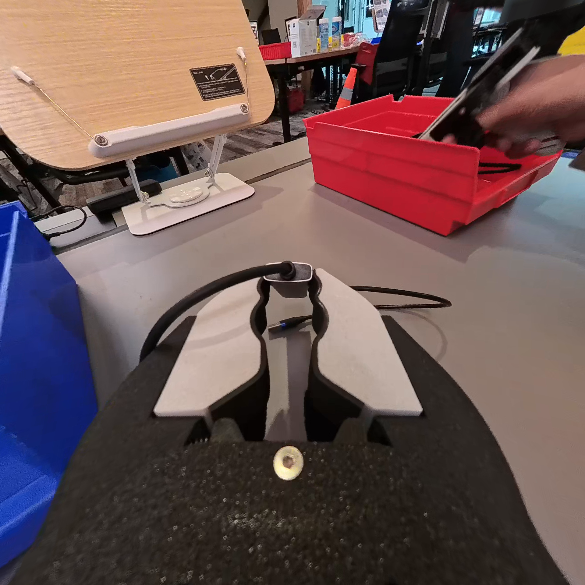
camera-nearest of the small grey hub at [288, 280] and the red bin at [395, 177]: the small grey hub
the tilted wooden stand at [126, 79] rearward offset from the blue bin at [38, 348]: 5.9 inches
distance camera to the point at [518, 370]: 7.2 inches
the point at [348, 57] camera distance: 98.6 inches
